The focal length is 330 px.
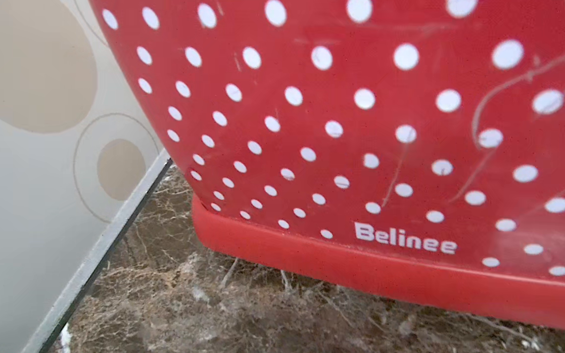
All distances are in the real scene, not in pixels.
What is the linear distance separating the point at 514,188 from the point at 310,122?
70 mm

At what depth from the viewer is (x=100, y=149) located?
328 mm

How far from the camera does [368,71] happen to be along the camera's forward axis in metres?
0.098

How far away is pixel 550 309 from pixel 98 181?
0.348 m

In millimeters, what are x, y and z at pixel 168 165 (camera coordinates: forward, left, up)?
(334, 108, 8)

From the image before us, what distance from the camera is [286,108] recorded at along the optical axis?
120 millimetres

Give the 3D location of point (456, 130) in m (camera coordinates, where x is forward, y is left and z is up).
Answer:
(0.097, -0.052, 0.013)

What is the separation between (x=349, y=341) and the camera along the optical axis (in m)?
0.166

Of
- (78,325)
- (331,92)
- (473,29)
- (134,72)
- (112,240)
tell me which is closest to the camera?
(473,29)

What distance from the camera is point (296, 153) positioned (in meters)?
0.131

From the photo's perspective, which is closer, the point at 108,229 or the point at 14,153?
the point at 14,153

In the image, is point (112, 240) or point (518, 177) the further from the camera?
point (112, 240)

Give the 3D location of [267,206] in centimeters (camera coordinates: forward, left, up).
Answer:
(16.7, 0.7, -1.5)

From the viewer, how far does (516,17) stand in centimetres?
7.5

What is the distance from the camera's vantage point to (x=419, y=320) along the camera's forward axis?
0.163 meters

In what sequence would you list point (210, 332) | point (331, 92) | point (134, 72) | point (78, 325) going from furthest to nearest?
1. point (78, 325)
2. point (210, 332)
3. point (134, 72)
4. point (331, 92)

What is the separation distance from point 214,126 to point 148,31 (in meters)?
0.038

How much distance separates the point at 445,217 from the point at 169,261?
0.186 metres

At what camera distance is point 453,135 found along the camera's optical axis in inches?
3.89

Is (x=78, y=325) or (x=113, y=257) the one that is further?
(x=113, y=257)

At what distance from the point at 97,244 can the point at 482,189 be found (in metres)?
0.324

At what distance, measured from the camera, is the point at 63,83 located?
0.299 metres

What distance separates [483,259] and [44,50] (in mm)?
333
